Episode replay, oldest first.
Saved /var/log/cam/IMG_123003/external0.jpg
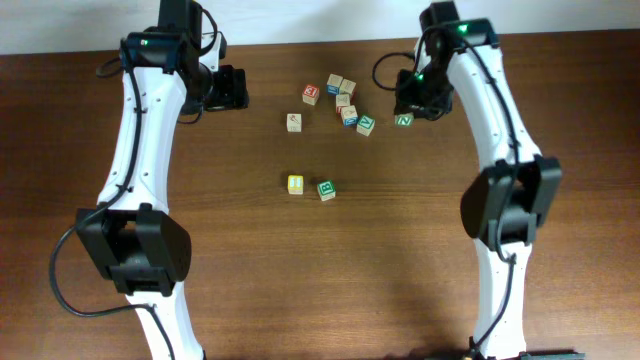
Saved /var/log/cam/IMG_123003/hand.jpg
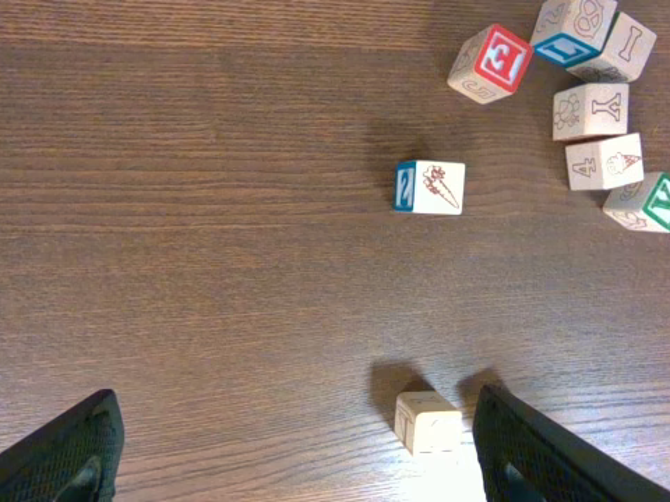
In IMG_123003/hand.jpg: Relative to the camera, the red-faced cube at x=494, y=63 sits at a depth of 0.264 metres.
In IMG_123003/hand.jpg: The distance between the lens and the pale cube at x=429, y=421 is 0.280 metres.
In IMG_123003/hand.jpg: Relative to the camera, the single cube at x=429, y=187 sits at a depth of 0.264 metres.
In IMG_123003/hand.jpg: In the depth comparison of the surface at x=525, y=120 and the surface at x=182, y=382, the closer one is the surface at x=182, y=382.
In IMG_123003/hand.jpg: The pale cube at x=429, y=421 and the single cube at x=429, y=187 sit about 0.142 metres from each other.
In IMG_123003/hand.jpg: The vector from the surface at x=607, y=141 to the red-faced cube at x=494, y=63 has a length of 0.091 metres.
